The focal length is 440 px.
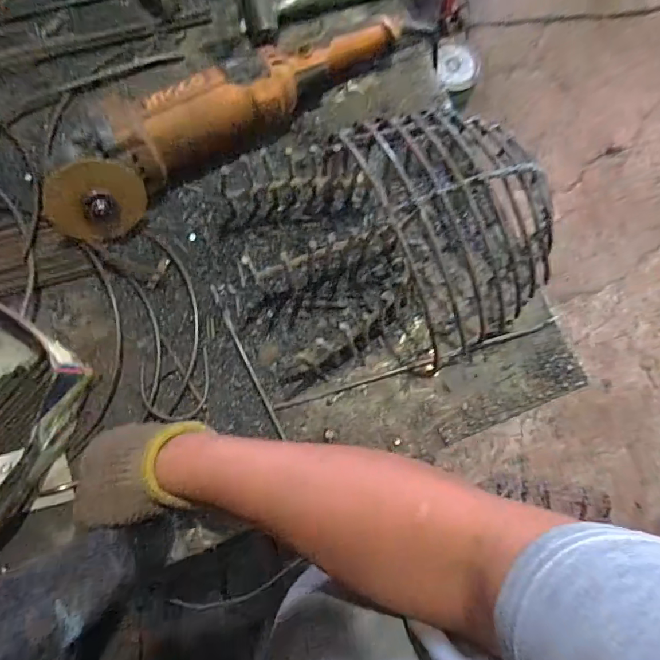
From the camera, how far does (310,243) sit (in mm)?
451

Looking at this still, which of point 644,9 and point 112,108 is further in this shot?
point 644,9

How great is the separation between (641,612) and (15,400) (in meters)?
0.467

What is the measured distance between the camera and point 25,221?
41.6 cm

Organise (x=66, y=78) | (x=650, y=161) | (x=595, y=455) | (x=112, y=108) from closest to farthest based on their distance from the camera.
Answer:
(x=112, y=108) < (x=66, y=78) < (x=595, y=455) < (x=650, y=161)

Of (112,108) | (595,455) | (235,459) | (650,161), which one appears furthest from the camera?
(650,161)

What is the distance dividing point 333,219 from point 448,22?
1.471 metres

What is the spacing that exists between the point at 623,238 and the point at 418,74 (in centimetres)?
135.0

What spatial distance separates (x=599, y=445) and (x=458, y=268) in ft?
3.999

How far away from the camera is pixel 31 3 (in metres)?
0.478

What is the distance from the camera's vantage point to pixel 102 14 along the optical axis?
0.485 metres

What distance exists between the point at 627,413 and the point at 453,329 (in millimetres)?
1284

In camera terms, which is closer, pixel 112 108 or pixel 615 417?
pixel 112 108

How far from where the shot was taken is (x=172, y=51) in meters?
0.488

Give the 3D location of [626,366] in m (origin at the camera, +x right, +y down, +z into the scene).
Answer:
(0.937, 0.120, 1.412)

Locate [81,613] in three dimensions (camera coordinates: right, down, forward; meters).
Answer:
(-0.127, 0.146, 0.217)

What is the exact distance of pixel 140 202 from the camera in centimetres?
41.1

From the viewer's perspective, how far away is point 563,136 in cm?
155.4

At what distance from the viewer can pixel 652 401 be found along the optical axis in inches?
55.11

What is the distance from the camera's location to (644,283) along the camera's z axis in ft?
4.760

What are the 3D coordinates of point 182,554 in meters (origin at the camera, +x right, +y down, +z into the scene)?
(-0.132, 0.201, 0.382)

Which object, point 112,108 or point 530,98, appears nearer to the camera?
point 112,108

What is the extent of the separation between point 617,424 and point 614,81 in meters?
1.145
